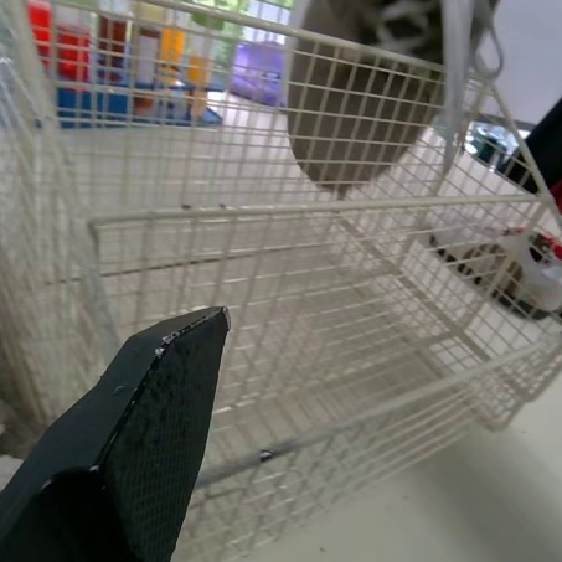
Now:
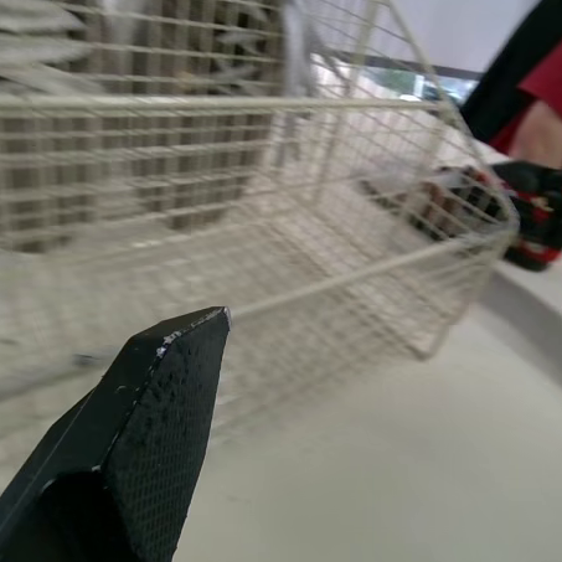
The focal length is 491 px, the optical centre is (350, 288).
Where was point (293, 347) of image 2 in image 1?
[383, 414]
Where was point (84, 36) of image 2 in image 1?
moved
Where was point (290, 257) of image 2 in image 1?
[375, 320]
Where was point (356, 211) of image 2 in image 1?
[432, 275]
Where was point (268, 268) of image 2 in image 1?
[355, 330]
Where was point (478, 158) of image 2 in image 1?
out of view
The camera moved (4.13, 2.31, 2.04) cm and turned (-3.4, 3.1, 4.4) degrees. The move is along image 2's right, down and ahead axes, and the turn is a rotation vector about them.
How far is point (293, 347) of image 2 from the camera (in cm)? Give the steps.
Same point in image 1: (383, 414)
Lens distortion: small
Without the rotation = (383, 414) rotated by (3.4, -3.1, -4.4) degrees = (364, 381)
Parallax in x = 364 − 293 = 71 px
Pixels from centre = 364 − 350 = 14 px
Depth = (focal length × move right − pixels from centre × move ahead) / parallax = (491 × 4.13 − 14 × 2.04) / 71 = (2027.83 − 28.56) / 71 = 1999.27 / 71 = 28.2 cm
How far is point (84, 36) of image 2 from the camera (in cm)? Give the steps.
Same point in image 1: it moved, so can't triangulate
Estimated depth ≈ 19.7 cm
